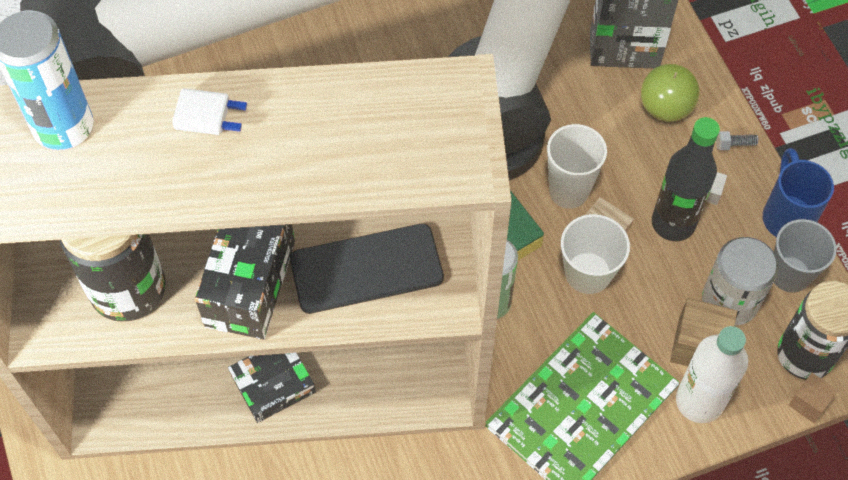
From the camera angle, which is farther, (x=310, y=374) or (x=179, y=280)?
(x=310, y=374)

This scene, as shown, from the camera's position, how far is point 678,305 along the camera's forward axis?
171.5 cm

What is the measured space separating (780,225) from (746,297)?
159 millimetres

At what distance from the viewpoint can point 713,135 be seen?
1.562 metres

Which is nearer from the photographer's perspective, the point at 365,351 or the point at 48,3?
the point at 48,3

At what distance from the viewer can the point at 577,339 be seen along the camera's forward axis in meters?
1.678

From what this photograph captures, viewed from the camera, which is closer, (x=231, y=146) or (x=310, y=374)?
(x=231, y=146)

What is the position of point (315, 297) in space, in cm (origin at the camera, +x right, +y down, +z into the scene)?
(-11.3, 6.0, 138.8)

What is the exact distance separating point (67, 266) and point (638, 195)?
30.24 inches

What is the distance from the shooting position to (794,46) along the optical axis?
274.7 centimetres

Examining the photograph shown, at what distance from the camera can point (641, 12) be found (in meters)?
1.772

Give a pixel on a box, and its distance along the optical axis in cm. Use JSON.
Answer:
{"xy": [271, 383], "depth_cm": 161.9}

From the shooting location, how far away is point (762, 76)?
2.713 metres

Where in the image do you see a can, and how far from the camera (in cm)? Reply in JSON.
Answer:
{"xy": [741, 277], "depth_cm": 161.1}

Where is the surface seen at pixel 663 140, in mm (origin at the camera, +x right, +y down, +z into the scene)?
(328, -136, 1830)

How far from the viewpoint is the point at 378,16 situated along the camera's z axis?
1.926 meters

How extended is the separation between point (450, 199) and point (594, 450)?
58.8 centimetres

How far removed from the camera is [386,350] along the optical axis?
1.671 m

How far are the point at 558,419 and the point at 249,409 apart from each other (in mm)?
377
